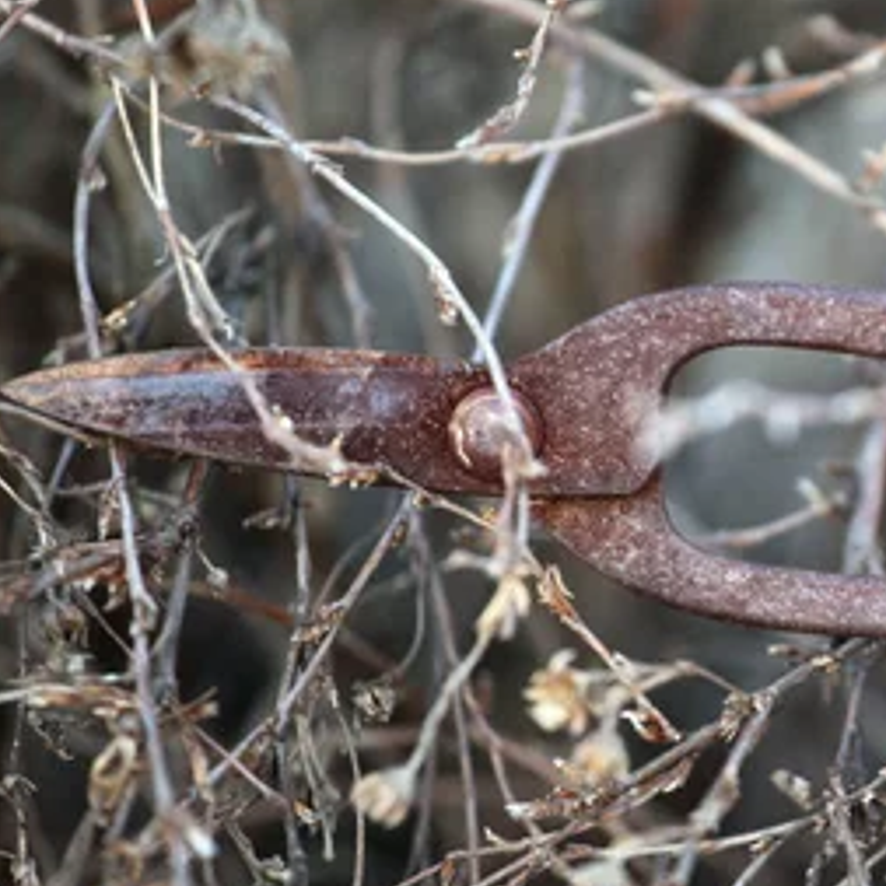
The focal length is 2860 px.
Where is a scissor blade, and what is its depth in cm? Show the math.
Pixel: (274, 407)
Edges: (5, 390), (495, 471)
Size in the image = √((495 − 5)² + (471 − 390)²) = 497 px
Real size ≈ 5.4 cm
Depth = focal length × real size / size in the image = 2860 × 5.4 / 497 = 31.1 cm
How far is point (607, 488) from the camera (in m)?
0.32
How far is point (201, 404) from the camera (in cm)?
31.0
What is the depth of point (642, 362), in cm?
31.6
